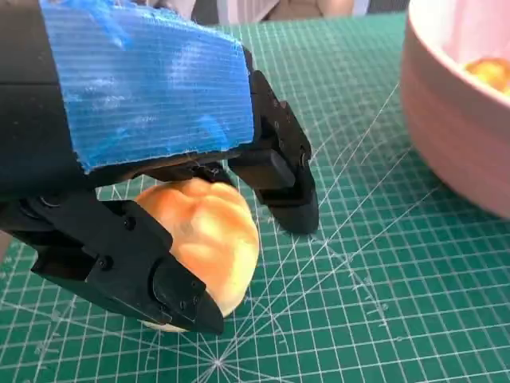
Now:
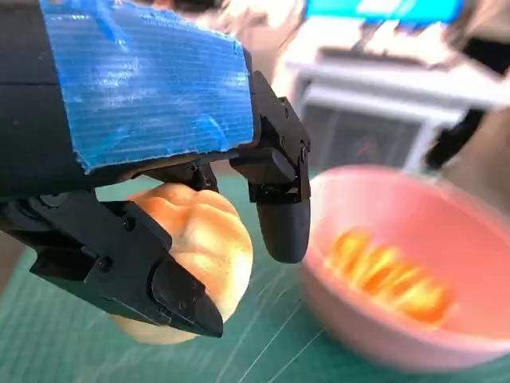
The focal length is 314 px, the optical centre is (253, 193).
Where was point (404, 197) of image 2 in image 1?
out of view
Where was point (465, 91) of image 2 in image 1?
out of view
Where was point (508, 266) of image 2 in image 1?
out of view
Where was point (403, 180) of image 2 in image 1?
out of view
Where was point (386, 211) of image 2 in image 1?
out of view
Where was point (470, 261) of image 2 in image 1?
out of view
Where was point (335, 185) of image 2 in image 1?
out of view
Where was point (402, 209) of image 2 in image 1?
out of view
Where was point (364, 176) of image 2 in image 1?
out of view
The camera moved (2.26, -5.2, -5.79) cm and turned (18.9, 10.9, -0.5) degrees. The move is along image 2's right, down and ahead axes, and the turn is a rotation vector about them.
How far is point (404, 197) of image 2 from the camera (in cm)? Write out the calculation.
In image 1: out of view, so can't triangulate
Depth by eye ~ 33.2 cm
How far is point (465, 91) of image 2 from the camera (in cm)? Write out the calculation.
In image 1: out of view, so can't triangulate
Depth by eye ~ 95.9 cm
